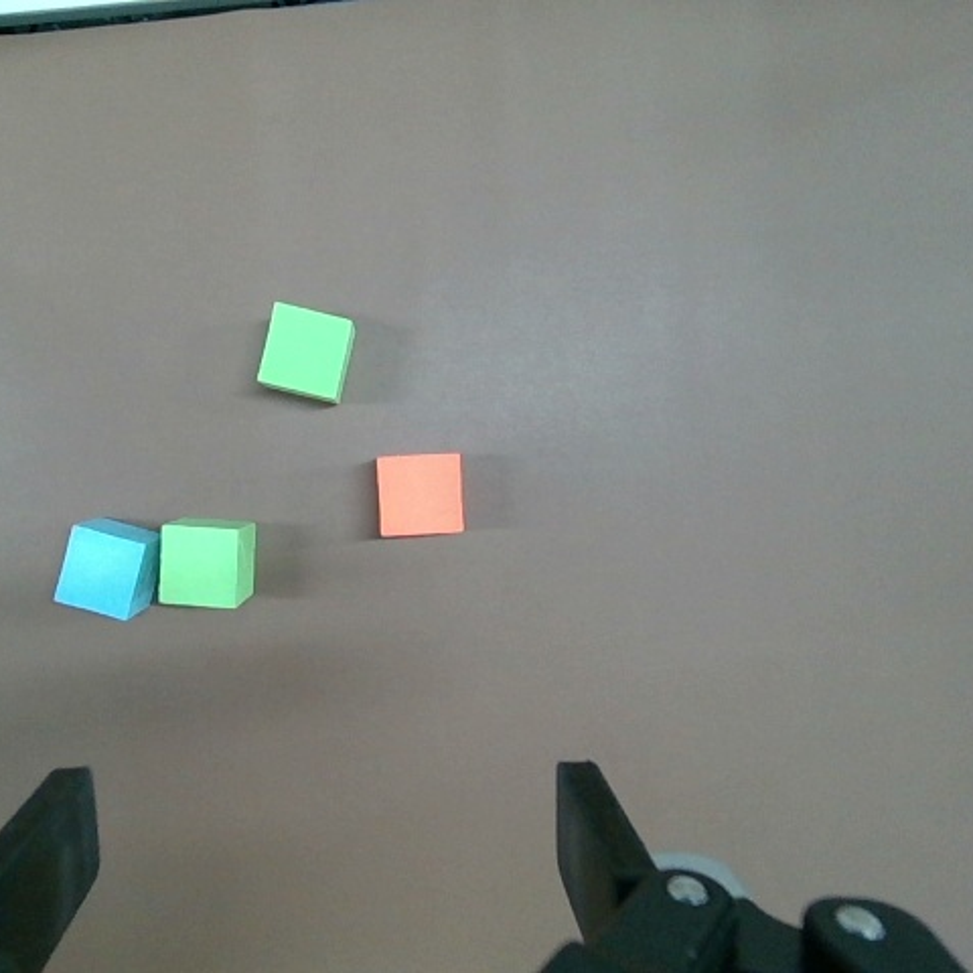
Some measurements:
> For a robot that picked up the blue block located at column 112, row 558, which way would it carry it to reach the green block located at column 309, row 343, left or right in the frame?
Right
> Would the orange block located at column 422, row 501 turn out narrow enough for fingers spreading to 4 centimetres? Answer yes or no.
No
> Please say which way the green cube located at column 205, row 556 must be moved horizontally for it to be centred in this photo.
Right
> For the orange block located at column 422, row 501 to end up at the green cube located at column 205, row 556, does it shift right or left?
Left
